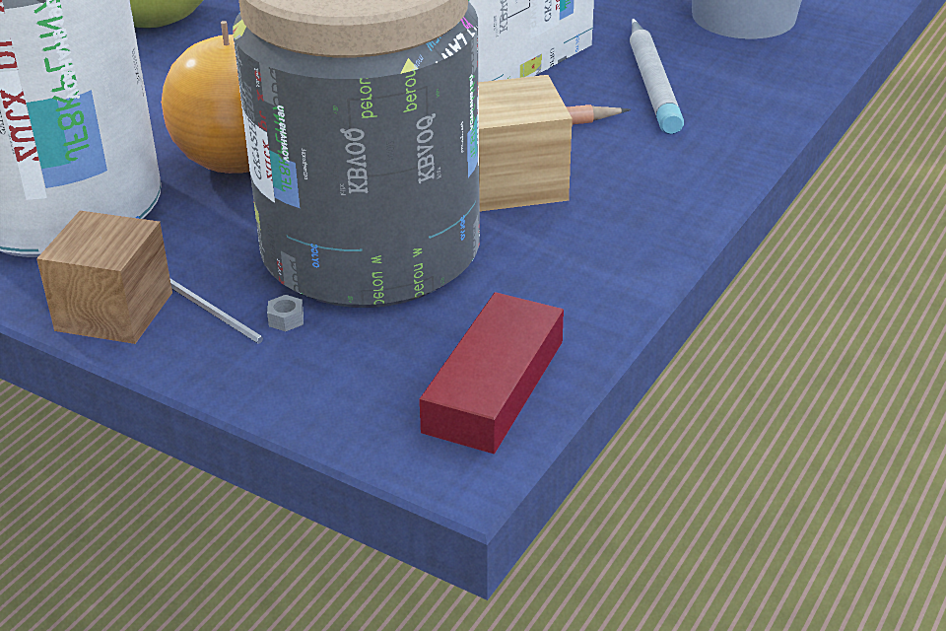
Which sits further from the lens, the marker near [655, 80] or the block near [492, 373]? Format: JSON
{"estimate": "marker"}
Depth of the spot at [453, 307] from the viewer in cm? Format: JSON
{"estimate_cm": 52.5}
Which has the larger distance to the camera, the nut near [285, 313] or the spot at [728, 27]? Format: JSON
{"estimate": "spot at [728, 27]"}
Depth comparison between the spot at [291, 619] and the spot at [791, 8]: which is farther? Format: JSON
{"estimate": "spot at [291, 619]"}
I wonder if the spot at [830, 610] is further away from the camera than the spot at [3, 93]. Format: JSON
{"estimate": true}
